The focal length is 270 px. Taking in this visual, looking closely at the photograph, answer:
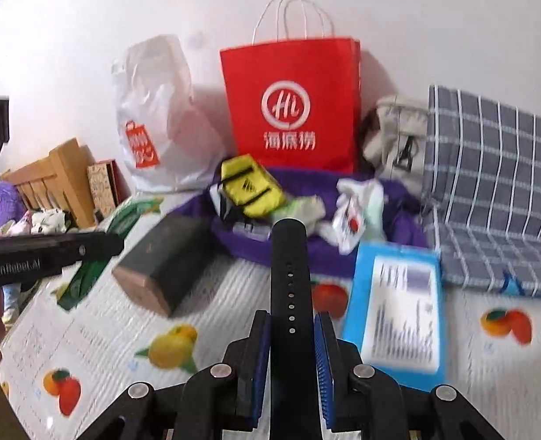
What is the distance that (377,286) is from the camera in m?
0.225

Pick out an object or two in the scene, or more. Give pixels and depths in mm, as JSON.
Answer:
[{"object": "black watch strap", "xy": [289, 258], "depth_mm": 134}]

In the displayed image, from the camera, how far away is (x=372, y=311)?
0.205 metres

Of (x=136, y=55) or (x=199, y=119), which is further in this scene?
(x=199, y=119)

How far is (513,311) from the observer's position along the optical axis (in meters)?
0.218

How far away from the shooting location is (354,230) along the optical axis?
0.323 m

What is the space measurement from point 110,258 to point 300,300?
0.476ft

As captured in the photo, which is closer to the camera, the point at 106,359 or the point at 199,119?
the point at 106,359

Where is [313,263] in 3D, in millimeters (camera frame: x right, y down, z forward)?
(51, 51, 315)

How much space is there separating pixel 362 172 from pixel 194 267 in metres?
0.343

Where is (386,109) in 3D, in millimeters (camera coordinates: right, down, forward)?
(187, -188, 394)

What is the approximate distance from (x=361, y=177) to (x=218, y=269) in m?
0.285

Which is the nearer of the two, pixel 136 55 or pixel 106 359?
pixel 106 359

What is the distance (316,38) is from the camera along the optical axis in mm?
356

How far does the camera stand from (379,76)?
450 mm

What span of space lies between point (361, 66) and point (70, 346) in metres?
0.674

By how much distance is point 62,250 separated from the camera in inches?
4.97

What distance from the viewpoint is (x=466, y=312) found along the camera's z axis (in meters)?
0.237
